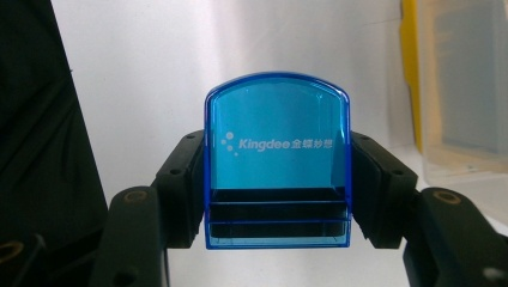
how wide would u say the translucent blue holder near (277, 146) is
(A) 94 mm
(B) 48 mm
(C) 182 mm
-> B
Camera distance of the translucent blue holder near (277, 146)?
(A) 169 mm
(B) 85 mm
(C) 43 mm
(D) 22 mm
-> B
